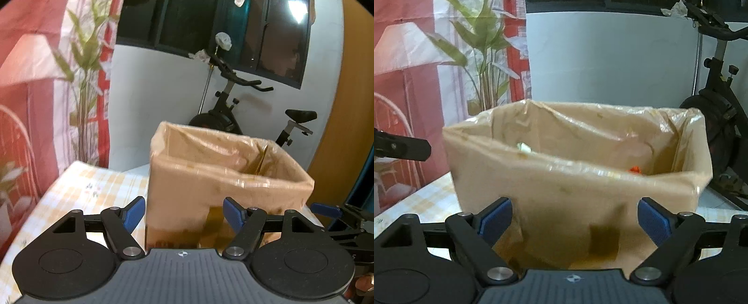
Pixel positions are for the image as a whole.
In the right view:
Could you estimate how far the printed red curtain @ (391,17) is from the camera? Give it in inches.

17.8 in

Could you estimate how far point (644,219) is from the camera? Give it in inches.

4.5 in

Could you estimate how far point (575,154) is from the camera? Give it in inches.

16.9 in

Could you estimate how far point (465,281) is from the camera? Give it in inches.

2.1 in

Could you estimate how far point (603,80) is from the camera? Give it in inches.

51.6 in

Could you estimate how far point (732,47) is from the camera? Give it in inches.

45.0 in

